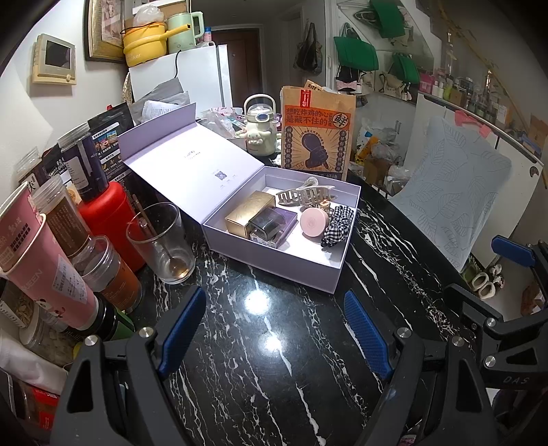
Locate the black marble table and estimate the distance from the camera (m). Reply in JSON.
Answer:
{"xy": [240, 377], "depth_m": 0.208}

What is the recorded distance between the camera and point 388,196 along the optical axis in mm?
1448

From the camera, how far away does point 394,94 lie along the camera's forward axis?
1.705 meters

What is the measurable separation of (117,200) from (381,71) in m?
2.621

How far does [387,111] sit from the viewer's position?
1799 mm

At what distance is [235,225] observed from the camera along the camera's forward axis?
35.5cm

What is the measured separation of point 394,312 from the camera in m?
0.256

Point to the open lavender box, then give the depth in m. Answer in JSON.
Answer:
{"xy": [274, 254], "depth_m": 0.288}

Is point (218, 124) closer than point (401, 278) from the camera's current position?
No

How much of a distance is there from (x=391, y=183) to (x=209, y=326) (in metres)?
1.704

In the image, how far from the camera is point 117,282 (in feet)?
0.773

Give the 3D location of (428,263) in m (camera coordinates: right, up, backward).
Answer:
(0.290, -0.059, -0.312)

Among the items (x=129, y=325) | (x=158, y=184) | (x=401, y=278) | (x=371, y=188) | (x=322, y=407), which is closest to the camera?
(x=322, y=407)

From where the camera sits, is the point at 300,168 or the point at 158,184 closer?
the point at 158,184

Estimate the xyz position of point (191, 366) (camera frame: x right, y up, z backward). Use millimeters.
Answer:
(-106, -172, -216)

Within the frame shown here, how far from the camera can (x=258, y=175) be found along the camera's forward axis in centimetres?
44.5

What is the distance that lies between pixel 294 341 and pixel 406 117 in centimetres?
234.6

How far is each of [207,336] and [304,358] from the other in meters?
0.131

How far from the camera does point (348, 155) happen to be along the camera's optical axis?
41.9 cm
